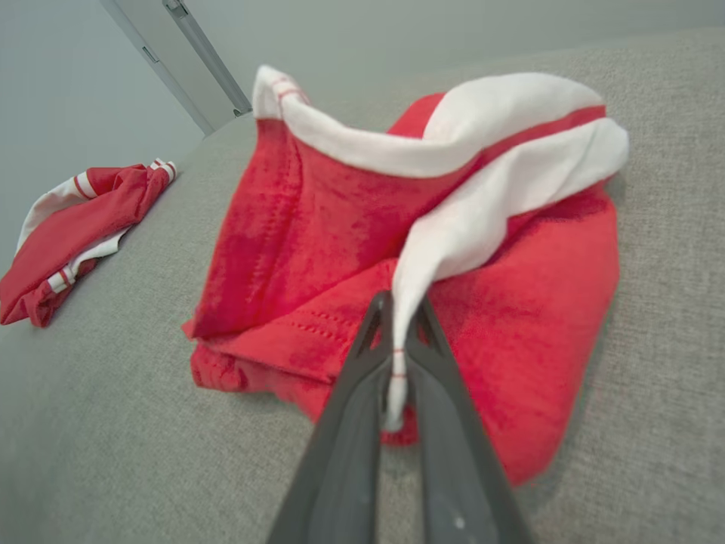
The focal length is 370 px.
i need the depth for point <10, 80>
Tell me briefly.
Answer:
Close to 65.4cm.
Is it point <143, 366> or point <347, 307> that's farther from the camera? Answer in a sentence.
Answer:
It would be point <143, 366>.
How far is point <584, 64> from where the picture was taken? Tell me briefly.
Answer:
Looks like 23.3cm.
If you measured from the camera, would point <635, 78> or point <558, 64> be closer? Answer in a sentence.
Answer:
The nearer one is point <635, 78>.
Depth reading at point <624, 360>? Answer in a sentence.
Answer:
Its depth is about 11.0cm.
